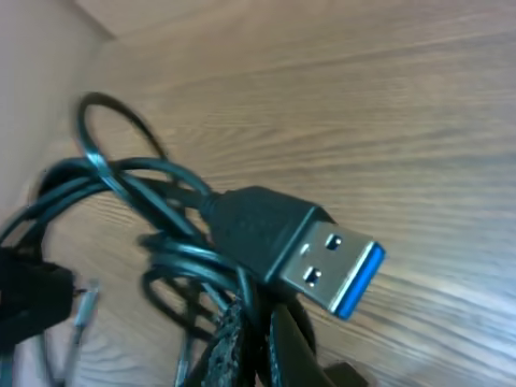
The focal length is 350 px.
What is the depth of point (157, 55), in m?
0.66
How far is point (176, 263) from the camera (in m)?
0.11
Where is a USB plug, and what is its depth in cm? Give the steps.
Position in the image: (304, 256)
Opposite edges: (264, 284), (313, 203)
Size in pixels = sqrt((313 - 264)^2 + (284 - 203)^2) = 95 px
Actual size: about 2.5 cm
Depth = focal length * actual size / size in pixels = 350 * 2.5 / 95 = 9.2 cm
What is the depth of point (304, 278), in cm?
8.4
